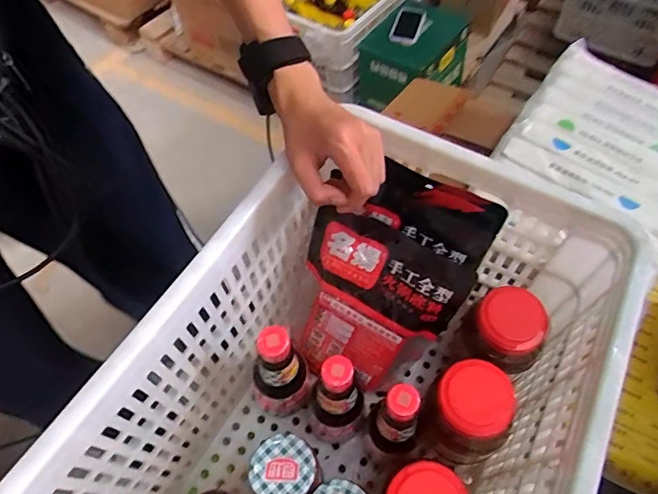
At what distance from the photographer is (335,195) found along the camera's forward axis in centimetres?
41.6

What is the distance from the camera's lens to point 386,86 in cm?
128.9

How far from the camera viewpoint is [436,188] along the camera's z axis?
0.503 metres

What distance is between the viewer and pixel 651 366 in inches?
31.61

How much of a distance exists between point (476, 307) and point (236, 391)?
317mm

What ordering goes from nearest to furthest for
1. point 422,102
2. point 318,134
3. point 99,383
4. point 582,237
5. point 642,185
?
point 99,383 → point 318,134 → point 582,237 → point 642,185 → point 422,102

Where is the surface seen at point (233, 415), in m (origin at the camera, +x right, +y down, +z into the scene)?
(-0.123, 0.219, 0.610)

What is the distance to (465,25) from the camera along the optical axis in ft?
4.316

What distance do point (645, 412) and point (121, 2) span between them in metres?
2.070

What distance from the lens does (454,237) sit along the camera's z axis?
500 mm

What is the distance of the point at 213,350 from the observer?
0.482m

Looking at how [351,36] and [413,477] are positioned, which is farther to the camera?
[351,36]

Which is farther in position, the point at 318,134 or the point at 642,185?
the point at 642,185

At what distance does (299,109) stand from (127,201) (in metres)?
0.363

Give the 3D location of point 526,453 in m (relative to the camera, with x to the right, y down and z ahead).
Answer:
(0.193, 0.201, 0.433)

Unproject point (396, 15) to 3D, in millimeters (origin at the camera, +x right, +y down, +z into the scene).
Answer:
(200, -679, 1336)

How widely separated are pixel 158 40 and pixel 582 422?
1927mm

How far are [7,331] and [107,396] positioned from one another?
0.343m

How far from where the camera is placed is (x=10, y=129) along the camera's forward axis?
457 millimetres

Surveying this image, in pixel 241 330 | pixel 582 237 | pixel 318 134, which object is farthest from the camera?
pixel 241 330

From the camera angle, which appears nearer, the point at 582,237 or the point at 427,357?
the point at 582,237

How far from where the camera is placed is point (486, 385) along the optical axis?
1.530 ft

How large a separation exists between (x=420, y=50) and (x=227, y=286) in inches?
41.75
